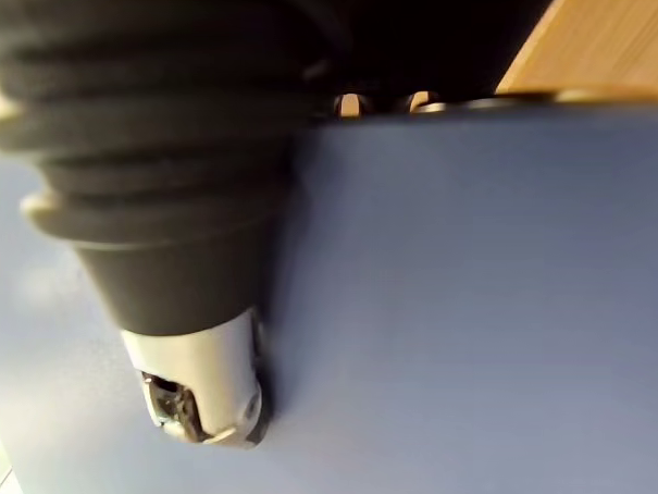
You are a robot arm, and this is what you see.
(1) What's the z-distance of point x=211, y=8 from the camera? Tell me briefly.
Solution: Roughly 6.4 centimeters from the viewpoint.
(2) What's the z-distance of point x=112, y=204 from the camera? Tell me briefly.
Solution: Roughly 7.4 centimeters from the viewpoint.
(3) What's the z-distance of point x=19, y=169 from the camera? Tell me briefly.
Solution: Roughly 19.5 centimeters from the viewpoint.
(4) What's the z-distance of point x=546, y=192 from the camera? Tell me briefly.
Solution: Roughly 6.8 centimeters from the viewpoint.
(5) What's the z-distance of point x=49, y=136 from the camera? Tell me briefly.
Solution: Roughly 6.6 centimeters from the viewpoint.
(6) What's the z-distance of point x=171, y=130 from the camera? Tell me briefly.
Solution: Roughly 6.6 centimeters from the viewpoint.
